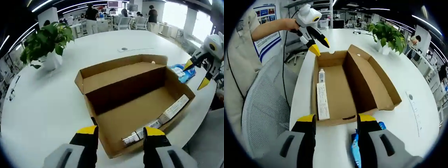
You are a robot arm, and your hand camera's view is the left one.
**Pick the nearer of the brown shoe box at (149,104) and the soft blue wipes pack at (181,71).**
It looks like the brown shoe box is nearer.

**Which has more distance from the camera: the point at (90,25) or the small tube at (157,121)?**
It's the point at (90,25).

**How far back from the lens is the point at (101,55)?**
Its depth is about 48.2cm.

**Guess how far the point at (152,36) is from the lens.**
It's 77.0cm away.

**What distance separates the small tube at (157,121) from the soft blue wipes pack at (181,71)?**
About 29.7cm apart.

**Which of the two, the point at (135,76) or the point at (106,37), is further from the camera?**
The point at (106,37), it's more distant.

